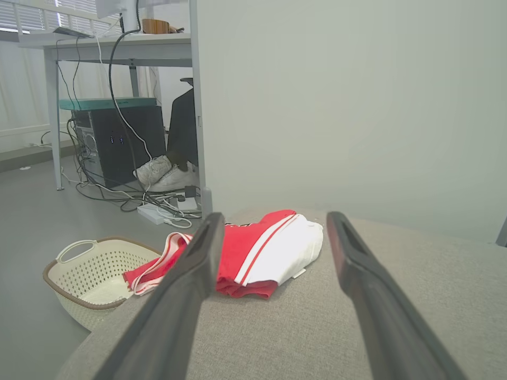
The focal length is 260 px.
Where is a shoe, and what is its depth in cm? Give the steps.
Position in the image: (150, 172)
Edge pixels: (139, 180), (169, 161)
Size in the image = √((169 − 139)² + (180 − 161)²) = 36 px
Actual size ≈ 21.3 cm
Depth = focal length × actual size ÷ size in the image = 260 × 21.3 ÷ 36 = 153.8 cm
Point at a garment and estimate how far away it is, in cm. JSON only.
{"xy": [270, 247], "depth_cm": 34.7}
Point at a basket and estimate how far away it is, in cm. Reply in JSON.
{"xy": [84, 280], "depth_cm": 78.3}
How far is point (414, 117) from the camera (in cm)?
69.1
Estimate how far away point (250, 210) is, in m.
0.60
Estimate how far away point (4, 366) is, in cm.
55.6
